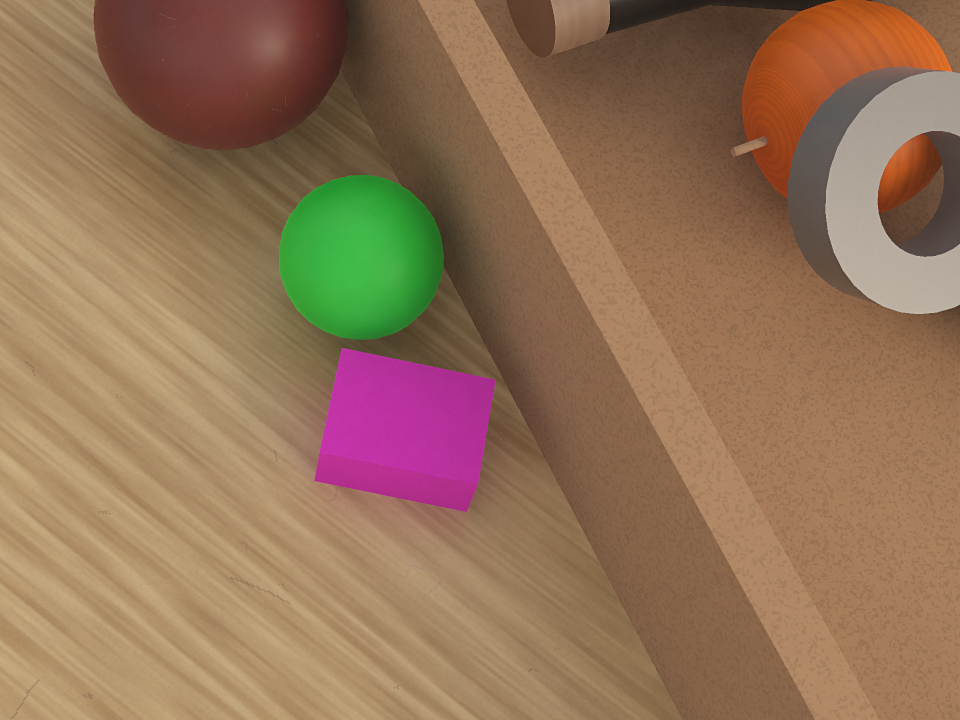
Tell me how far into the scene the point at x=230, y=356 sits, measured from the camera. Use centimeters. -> 49.1 cm
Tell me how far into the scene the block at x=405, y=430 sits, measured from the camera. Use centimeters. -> 46.8 cm
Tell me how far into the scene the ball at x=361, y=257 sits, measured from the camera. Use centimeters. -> 46.4 cm
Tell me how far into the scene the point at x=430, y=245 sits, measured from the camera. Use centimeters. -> 47.4 cm
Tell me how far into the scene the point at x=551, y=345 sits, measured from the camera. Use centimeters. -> 45.8 cm
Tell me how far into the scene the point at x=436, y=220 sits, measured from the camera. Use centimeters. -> 50.4 cm
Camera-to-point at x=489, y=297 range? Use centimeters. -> 48.7 cm
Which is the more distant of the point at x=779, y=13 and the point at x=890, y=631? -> the point at x=779, y=13
